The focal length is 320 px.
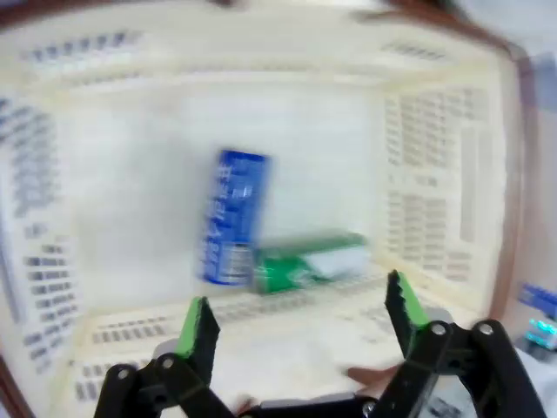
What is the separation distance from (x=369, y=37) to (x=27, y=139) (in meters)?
0.27

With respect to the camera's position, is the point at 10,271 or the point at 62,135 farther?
the point at 62,135

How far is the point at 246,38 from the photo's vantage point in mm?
183

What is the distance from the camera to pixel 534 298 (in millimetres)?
540

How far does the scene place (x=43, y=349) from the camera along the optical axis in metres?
0.17

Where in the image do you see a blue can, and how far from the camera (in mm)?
(233, 218), 289 mm

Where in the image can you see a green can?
(309, 259)

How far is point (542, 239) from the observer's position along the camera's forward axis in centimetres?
58.7

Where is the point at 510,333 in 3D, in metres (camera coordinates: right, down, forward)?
(0.591, 0.303, 0.611)

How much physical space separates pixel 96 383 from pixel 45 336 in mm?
54

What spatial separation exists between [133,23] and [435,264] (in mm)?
331

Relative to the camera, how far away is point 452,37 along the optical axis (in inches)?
6.54

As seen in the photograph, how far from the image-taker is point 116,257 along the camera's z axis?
30.8cm

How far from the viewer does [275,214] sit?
0.36m

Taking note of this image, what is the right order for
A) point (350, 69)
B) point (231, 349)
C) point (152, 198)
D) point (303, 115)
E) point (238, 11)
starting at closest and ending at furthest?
point (238, 11) → point (231, 349) → point (350, 69) → point (152, 198) → point (303, 115)

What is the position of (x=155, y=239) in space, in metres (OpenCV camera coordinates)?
(-0.132, 0.027, 0.319)

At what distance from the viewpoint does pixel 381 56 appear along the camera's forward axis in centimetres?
23.0

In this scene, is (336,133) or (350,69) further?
(336,133)

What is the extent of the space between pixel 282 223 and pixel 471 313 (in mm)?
225
